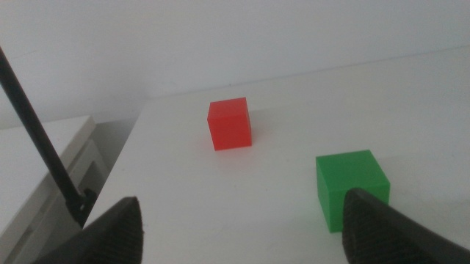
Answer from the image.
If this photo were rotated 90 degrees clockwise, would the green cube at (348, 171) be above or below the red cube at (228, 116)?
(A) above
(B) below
B

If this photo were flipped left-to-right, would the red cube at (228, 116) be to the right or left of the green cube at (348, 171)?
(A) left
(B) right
B

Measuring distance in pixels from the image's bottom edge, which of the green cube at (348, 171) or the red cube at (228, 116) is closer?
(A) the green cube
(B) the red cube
A

